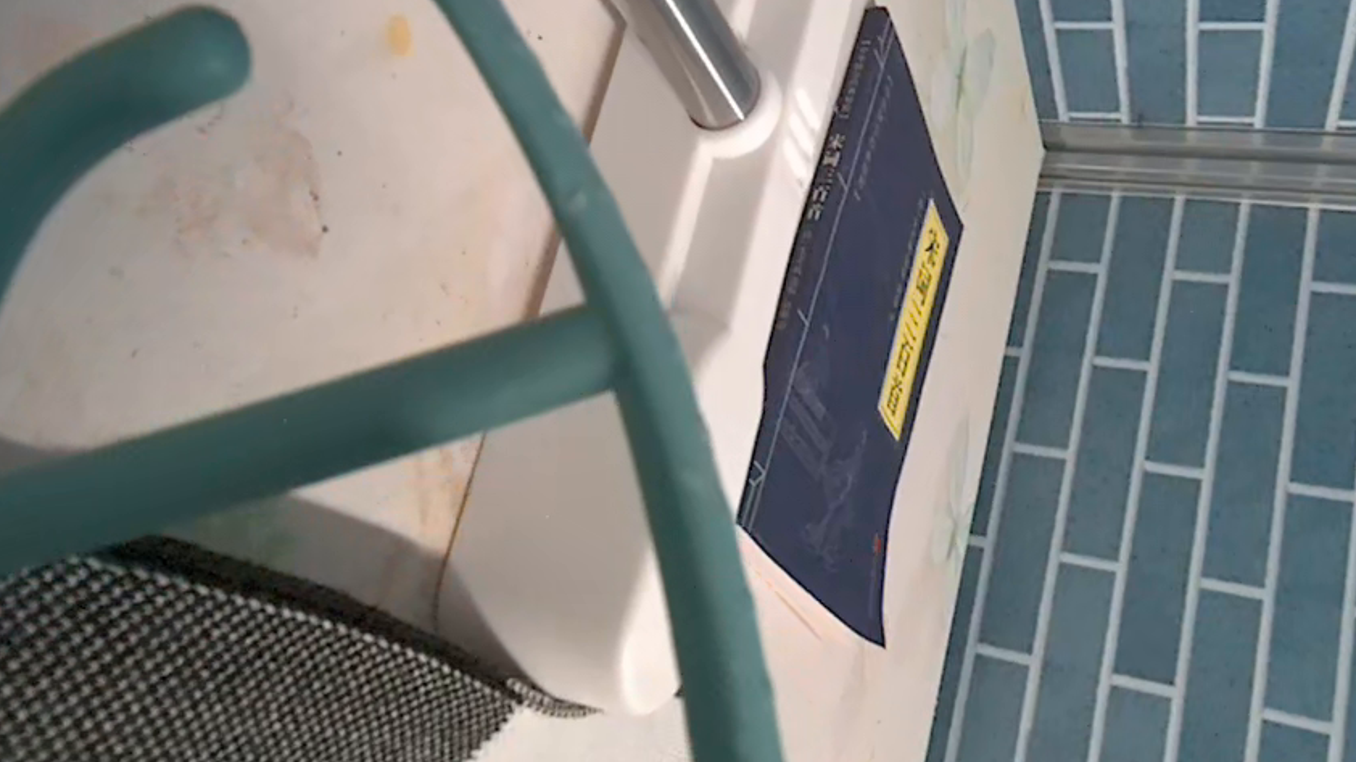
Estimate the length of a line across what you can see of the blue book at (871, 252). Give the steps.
True span ≈ 18.5 cm
Opposite edges: (808, 591), (907, 64)
Span in pixels = √((907 − 808)² + (591 − 64)²) = 536 px
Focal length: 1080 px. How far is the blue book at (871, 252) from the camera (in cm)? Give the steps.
Distance from the camera = focal length × true span / span in pixels = 1080 × 18.5 / 536 = 37.3 cm
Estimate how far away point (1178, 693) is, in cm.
62.9
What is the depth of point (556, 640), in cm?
19.7
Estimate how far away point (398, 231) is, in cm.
18.7
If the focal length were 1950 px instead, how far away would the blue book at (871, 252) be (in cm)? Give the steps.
Distance from the camera = focal length × true span / span in pixels = 1950 × 18.5 / 536 = 67.3 cm
